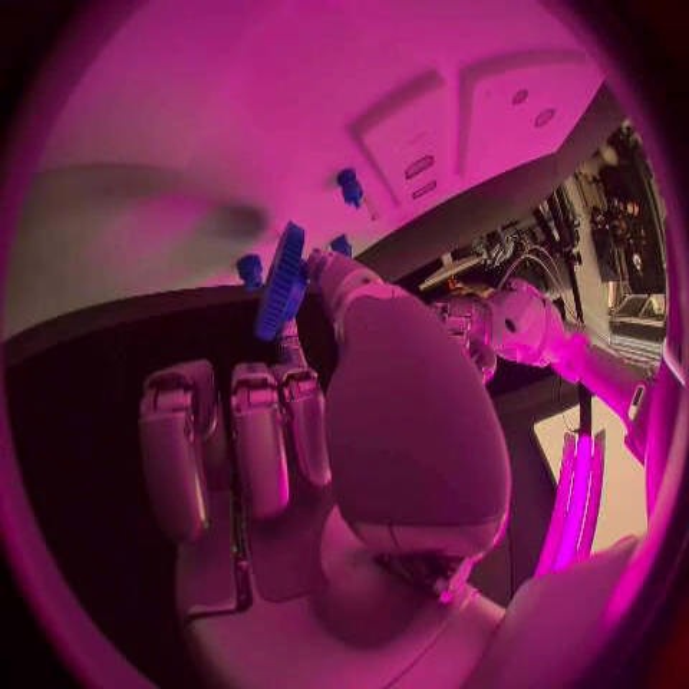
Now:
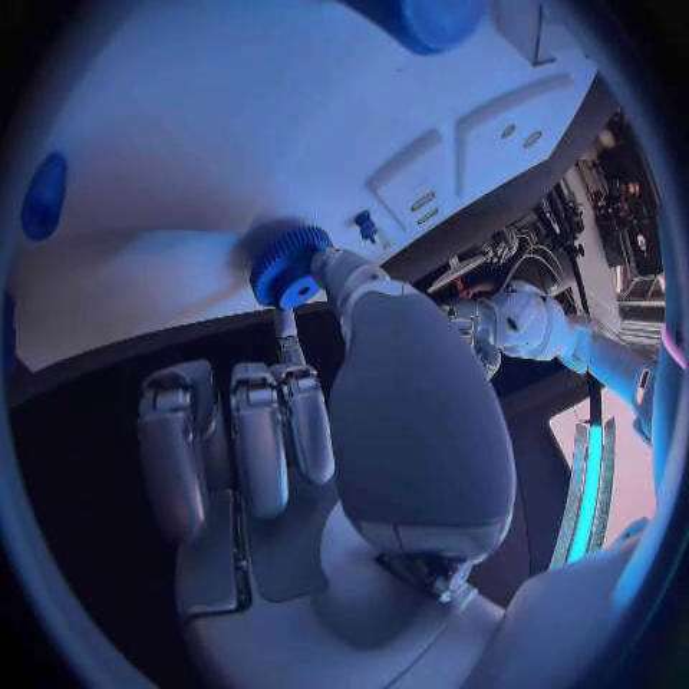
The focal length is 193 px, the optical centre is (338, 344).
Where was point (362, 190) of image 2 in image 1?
[345, 134]
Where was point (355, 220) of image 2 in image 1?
[336, 178]
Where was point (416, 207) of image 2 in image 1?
[412, 173]
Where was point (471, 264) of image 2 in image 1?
[464, 264]
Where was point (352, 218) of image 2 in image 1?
[333, 177]
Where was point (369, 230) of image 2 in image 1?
[354, 191]
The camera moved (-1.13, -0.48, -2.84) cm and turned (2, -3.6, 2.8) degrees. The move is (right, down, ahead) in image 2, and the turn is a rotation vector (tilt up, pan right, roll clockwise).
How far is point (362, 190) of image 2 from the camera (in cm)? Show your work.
In image 1: (345, 134)
Lens distortion: too large to triangulate
Depth by eye ≈ 11.3 cm
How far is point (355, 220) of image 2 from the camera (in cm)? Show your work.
In image 1: (336, 178)
Lens distortion: too large to triangulate
Depth by eye ≈ 14.3 cm
